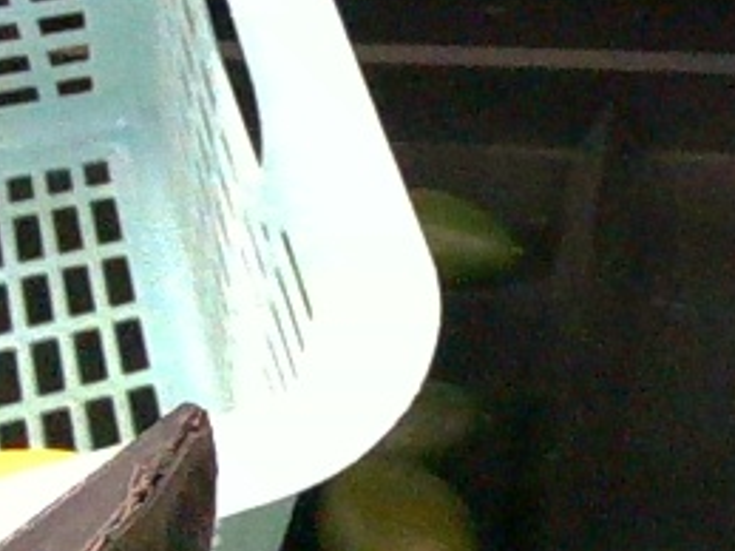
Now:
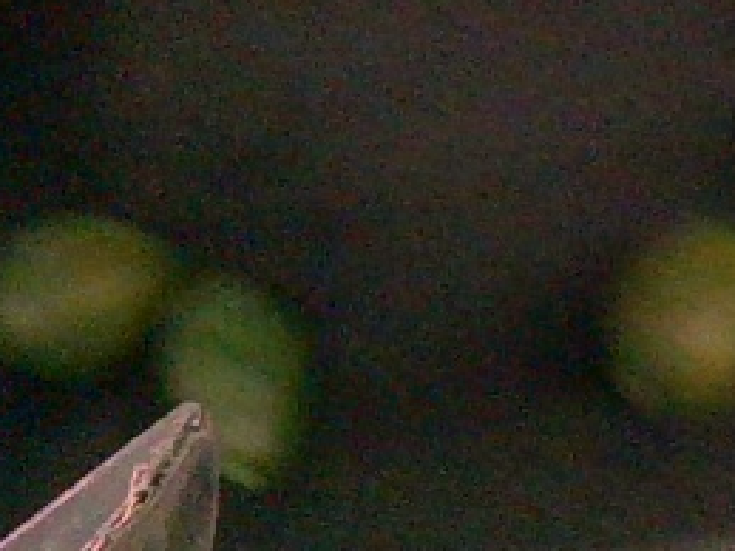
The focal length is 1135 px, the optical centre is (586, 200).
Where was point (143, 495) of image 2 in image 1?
on the gripper
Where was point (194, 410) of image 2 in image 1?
on the gripper
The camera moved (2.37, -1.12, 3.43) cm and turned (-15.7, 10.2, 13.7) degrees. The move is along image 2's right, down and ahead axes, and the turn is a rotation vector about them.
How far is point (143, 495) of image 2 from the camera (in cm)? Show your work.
Same point in image 1: it moves with the camera, so can't triangulate
Estimated depth ≈ 8.5 cm
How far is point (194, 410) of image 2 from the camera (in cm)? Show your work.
Same point in image 1: it moves with the camera, so can't triangulate
Estimated depth ≈ 10.0 cm
